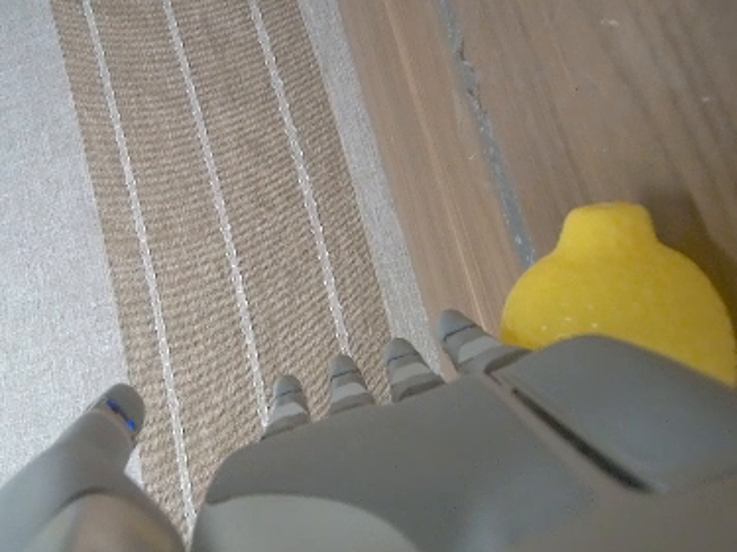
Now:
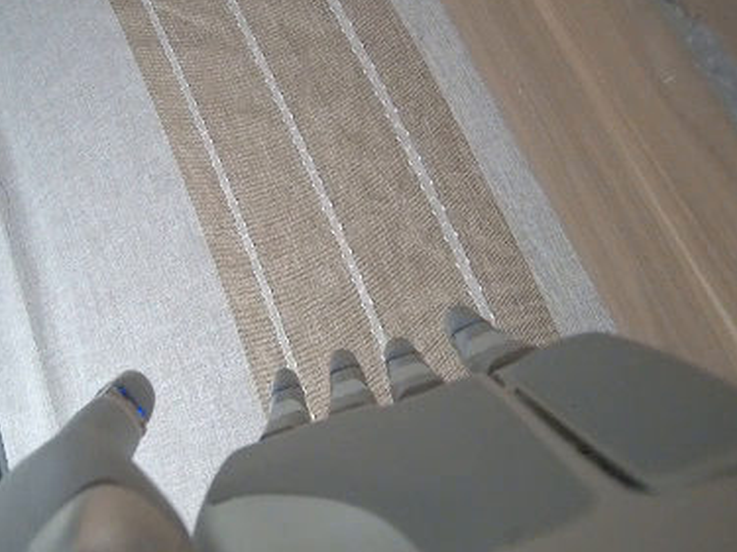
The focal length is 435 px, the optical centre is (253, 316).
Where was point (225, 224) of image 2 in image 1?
[119, 200]
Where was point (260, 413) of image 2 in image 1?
hidden
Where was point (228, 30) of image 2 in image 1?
[152, 9]
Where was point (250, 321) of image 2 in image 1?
[130, 301]
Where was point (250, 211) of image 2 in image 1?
[146, 193]
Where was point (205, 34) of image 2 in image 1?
[127, 6]
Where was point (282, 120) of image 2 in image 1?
[190, 112]
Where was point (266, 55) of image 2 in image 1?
[184, 45]
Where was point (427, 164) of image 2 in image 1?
[313, 185]
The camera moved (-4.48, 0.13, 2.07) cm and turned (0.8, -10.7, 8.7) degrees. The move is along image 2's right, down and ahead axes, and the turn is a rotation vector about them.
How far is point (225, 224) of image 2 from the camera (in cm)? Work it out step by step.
Same point in image 1: (119, 200)
Lens distortion: small, but non-square pixels can throw off triangulation
Depth by eye ≈ 54.7 cm
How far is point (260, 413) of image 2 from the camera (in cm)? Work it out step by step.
Same point in image 1: hidden, so can't triangulate
Depth by eye ≈ 51.2 cm
